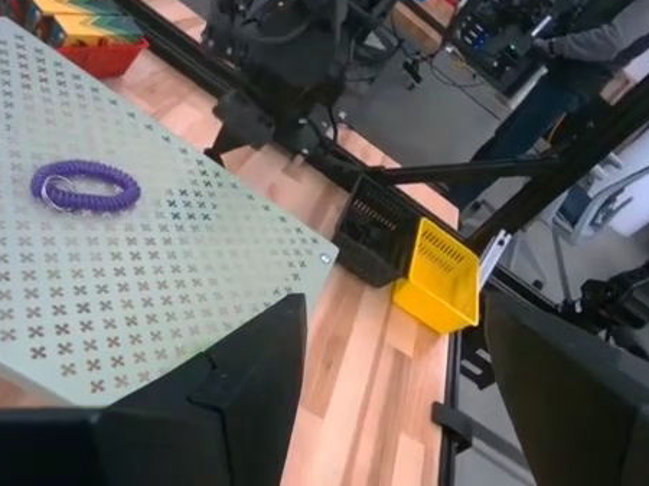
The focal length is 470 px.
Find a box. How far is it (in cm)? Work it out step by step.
Pixel: (78, 31)
Edge pixels: (51, 31), (140, 31)
Size in pixels = 140 - 51 = 89 px
Actual size ~ 9.7 cm
Distance from the camera = focal length * actual size / size in pixels = 470 * 9.7 / 89 = 51.2 cm
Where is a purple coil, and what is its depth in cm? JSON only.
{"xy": [65, 199], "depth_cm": 27.6}
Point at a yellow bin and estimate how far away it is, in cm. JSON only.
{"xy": [450, 257], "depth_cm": 72.1}
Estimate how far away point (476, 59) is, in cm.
248.3
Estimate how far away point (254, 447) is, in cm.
6.9
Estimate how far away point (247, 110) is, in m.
0.423
